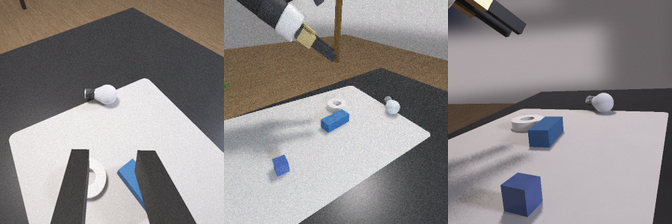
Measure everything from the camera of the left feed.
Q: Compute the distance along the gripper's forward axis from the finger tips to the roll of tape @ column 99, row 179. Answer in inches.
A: roughly 4.7 inches
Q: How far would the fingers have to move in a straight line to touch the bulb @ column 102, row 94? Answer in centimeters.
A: roughly 25.9 centimeters
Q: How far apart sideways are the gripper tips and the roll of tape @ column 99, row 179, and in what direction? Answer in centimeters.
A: 1.0 centimeters left
